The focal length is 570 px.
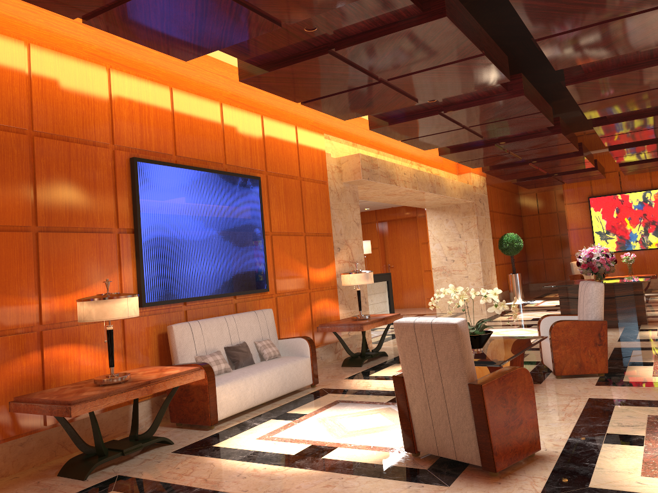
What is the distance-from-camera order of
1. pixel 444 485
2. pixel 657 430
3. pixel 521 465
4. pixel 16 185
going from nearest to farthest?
pixel 444 485
pixel 521 465
pixel 657 430
pixel 16 185

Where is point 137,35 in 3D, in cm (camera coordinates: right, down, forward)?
(-149, -147, 445)

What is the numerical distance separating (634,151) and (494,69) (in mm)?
7764

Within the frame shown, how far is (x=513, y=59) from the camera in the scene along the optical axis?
8.32 metres

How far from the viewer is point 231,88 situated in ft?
23.2

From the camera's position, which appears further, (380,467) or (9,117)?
(9,117)

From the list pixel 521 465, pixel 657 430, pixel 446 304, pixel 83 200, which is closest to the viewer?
pixel 521 465

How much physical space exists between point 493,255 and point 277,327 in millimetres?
9592

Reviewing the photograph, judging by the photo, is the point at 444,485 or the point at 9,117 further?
the point at 9,117

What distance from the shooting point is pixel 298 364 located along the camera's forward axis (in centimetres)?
628

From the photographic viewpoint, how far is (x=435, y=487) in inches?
132

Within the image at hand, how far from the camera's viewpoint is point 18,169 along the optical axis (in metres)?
4.56

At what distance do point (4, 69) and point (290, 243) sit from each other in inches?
161

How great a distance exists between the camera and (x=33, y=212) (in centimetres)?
466

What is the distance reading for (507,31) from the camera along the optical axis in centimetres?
725

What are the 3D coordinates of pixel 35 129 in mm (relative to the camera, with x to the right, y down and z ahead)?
(-2437, -785, 4731)

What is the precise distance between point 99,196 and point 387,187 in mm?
6084

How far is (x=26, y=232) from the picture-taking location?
455 centimetres

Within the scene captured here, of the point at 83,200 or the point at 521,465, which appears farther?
the point at 83,200

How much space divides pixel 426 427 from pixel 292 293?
4.07m

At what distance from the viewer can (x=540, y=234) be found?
20.1m

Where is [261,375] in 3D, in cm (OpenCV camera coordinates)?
(-68, 153, 572)

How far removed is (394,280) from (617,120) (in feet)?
30.2
